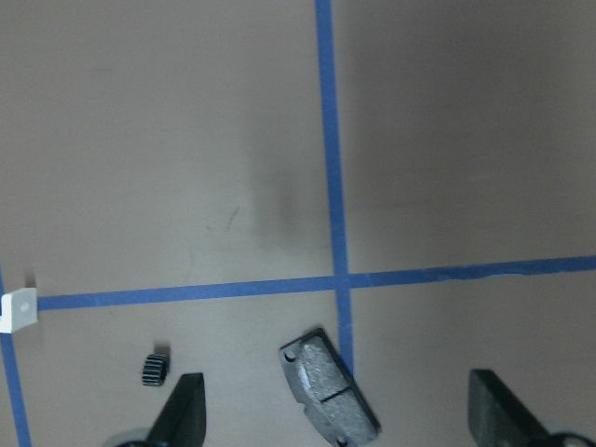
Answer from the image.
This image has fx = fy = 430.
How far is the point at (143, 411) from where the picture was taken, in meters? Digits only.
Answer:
0.331
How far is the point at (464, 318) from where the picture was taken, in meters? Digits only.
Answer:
0.310
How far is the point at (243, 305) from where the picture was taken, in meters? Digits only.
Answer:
0.313
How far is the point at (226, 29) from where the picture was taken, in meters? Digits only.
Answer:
0.283
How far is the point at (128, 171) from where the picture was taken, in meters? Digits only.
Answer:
0.301
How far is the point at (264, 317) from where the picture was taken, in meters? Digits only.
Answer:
0.314
